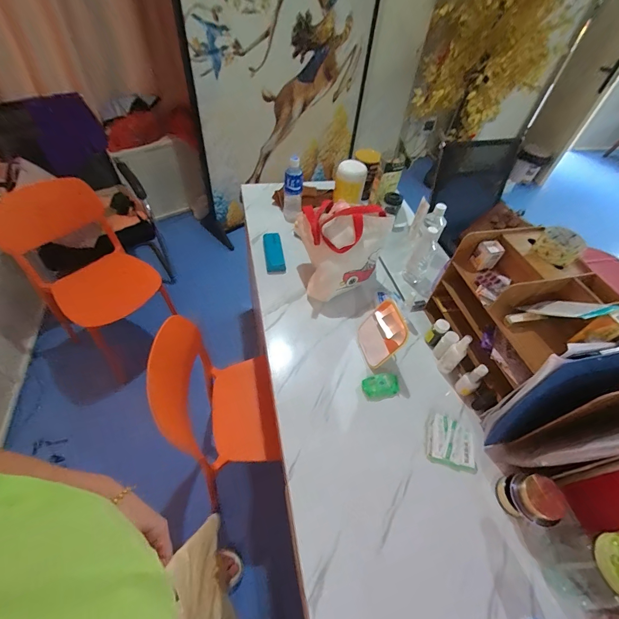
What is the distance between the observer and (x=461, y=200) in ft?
5.462

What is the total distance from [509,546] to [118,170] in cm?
204.7

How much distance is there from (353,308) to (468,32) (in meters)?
2.363

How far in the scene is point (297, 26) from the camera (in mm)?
1809

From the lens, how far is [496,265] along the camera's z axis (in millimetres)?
754

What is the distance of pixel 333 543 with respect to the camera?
57.8 centimetres

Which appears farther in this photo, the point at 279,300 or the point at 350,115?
the point at 350,115

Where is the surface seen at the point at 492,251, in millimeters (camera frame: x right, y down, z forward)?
(429, -135, 743)

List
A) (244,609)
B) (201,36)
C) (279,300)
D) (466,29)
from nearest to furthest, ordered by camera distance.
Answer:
(279,300) → (244,609) → (201,36) → (466,29)

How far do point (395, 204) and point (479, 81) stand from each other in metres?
1.874

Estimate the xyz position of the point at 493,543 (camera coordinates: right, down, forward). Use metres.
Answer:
(0.338, 0.431, 0.584)

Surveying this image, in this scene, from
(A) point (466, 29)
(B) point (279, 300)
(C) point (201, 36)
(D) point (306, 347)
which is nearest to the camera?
(D) point (306, 347)

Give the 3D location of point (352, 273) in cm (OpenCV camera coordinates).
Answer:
(11.5, -9.5, 84.5)

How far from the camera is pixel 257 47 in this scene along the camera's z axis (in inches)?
66.79

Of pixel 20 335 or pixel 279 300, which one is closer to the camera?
pixel 279 300

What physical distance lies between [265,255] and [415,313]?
0.488 m

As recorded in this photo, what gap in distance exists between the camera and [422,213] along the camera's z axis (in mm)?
1042

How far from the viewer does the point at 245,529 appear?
4.015 ft

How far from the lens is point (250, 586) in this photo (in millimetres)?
1124

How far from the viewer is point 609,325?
572mm

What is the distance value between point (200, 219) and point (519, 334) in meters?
2.092

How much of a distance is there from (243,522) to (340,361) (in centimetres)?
89.0
